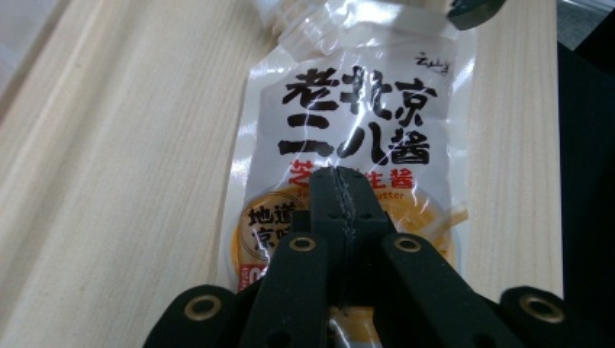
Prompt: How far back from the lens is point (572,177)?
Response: Roughly 20.7 centimetres from the viewpoint.

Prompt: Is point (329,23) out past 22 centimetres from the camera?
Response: no

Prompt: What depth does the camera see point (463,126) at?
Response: Approximately 13.7 centimetres.

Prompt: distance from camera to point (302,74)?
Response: The camera is 11.9 centimetres from point (302,74).

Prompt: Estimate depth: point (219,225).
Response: About 11.5 centimetres.

